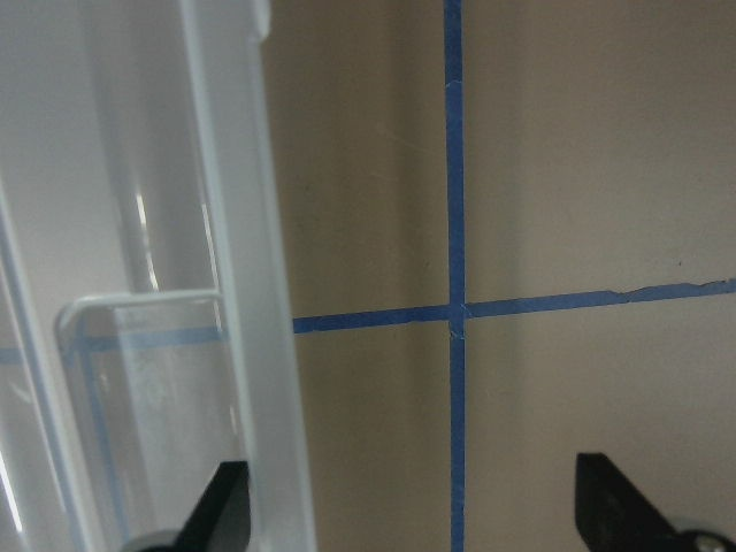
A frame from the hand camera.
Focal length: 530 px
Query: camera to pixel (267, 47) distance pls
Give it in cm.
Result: 28.2
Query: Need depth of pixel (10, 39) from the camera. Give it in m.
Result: 0.265
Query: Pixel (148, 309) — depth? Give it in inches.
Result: 12.2
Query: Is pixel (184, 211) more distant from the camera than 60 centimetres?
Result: nope
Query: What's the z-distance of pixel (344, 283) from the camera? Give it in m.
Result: 0.320
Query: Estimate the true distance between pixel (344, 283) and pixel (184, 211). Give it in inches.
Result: 3.9
